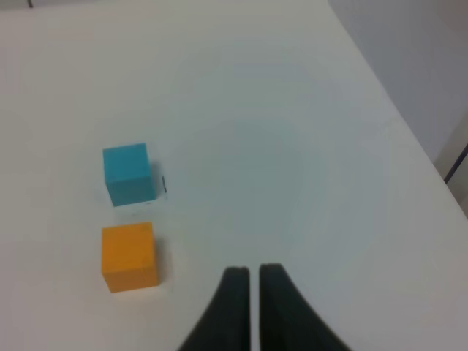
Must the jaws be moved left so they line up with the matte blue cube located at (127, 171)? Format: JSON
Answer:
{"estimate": true}
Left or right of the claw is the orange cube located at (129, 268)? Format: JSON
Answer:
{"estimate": "left"}
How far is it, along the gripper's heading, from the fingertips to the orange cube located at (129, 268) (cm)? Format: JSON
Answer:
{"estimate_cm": 19.7}
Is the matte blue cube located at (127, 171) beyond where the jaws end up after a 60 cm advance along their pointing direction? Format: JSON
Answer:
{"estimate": false}
